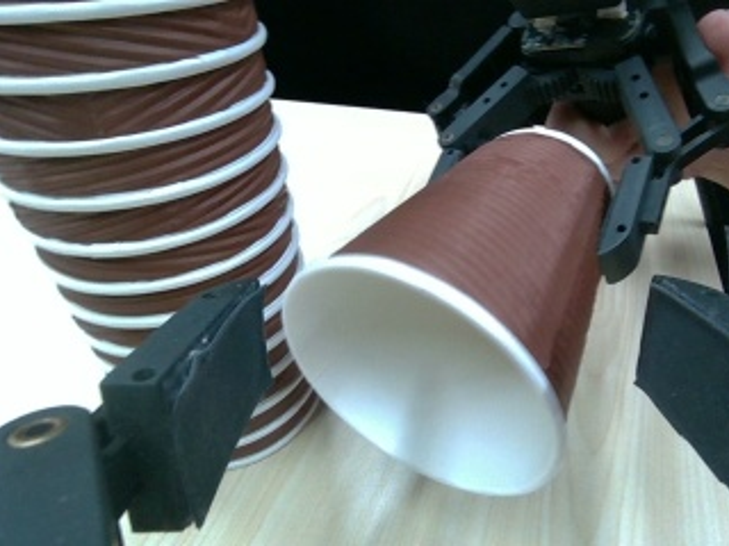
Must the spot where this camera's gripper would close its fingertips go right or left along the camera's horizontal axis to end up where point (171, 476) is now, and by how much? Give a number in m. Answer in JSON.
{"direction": "left", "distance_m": 0.046}

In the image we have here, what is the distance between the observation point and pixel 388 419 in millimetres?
137

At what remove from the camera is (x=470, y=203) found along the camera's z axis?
4.99 inches

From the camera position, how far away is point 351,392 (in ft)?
0.45

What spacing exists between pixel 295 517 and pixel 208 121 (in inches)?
5.84

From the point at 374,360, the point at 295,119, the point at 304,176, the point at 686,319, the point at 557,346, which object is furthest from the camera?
the point at 295,119

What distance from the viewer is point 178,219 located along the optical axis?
14.7 cm

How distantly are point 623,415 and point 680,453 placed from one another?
2.7 cm

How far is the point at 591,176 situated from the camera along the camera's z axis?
0.523 feet

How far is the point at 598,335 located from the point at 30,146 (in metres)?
0.26

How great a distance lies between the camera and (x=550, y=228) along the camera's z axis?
12.9 centimetres

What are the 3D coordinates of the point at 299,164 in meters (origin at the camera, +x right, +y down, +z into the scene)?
(-0.057, -0.098, 0.451)

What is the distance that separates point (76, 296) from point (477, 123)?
16.3 cm

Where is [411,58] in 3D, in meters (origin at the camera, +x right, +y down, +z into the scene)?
(0.067, -0.302, 0.685)

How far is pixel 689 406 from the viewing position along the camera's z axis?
7.0cm

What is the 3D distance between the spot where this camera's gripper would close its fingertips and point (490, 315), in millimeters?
14

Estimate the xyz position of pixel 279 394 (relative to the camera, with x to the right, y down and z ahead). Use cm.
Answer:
(-3.4, 4.9, 20.4)

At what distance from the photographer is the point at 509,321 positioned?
9.9 cm

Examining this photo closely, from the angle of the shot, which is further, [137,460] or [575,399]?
[575,399]

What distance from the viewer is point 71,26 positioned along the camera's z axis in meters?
0.12

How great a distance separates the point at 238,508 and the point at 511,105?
0.20 m

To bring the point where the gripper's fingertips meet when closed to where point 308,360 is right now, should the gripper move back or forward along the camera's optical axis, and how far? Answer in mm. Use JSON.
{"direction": "forward", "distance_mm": 26}

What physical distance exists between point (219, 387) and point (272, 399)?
0.412 feet

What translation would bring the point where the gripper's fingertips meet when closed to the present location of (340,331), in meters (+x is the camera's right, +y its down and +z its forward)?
(-0.026, 0.008, 0.016)

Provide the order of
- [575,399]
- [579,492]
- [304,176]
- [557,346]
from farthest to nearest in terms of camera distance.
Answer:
[304,176]
[575,399]
[579,492]
[557,346]

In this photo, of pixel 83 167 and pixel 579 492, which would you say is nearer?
pixel 83 167
